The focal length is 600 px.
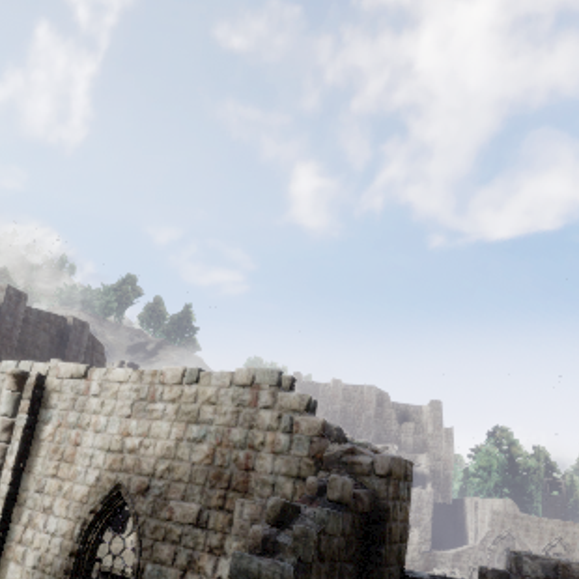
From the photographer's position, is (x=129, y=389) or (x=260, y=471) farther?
(x=129, y=389)

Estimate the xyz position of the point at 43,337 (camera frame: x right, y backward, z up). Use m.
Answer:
(-12.16, -28.25, -2.49)

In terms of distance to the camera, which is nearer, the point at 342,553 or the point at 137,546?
the point at 342,553

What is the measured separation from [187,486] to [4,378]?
7.29m

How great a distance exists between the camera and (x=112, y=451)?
13693mm

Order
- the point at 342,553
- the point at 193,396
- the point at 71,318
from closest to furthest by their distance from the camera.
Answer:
the point at 342,553 → the point at 193,396 → the point at 71,318

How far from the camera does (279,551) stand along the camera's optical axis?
8.32m

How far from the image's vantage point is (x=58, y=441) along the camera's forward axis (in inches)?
575

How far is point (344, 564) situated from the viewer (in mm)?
9468

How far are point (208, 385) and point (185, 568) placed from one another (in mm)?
3745

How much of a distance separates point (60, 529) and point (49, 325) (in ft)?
55.4

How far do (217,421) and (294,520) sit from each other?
4.04m

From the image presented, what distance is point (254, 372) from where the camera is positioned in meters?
12.7

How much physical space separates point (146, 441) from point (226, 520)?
278cm

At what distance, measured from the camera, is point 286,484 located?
1155cm

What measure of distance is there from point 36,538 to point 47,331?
16.3 metres

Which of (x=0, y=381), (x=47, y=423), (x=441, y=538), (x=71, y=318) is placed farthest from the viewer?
(x=441, y=538)

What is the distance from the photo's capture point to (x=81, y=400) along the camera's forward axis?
14749 millimetres

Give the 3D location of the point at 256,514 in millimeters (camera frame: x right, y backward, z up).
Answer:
(-685, -11470, -4427)

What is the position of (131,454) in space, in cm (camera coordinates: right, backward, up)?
(-369, -1338, -388)

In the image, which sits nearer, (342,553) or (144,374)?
(342,553)

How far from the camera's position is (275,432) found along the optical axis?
1203 cm

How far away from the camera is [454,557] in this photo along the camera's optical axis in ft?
174
